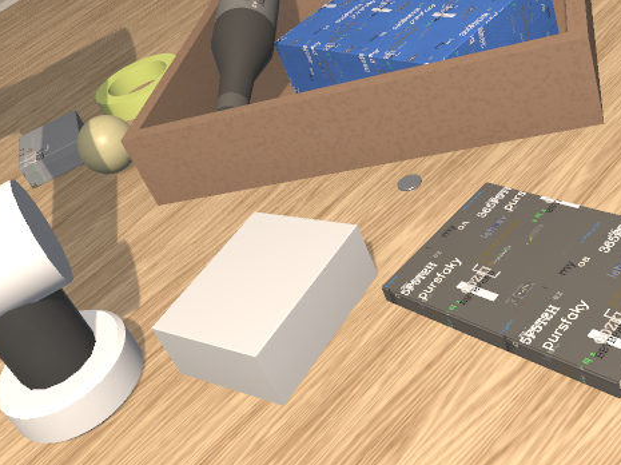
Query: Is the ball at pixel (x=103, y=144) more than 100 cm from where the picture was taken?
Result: no
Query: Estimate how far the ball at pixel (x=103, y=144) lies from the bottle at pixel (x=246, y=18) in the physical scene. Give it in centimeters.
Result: I'd say 19.1 cm.
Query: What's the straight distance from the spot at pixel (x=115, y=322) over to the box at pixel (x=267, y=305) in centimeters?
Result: Close to 13.3 cm.
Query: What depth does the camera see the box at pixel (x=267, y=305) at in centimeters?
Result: That's 53.4 cm.
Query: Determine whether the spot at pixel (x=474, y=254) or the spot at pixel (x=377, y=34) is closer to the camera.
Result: The spot at pixel (x=474, y=254) is closer to the camera.
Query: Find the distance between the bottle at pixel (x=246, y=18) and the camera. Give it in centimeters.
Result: Maybe 78.0 cm.
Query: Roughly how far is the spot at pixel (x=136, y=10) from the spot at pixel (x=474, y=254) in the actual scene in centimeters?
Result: That's roughly 89.7 cm.
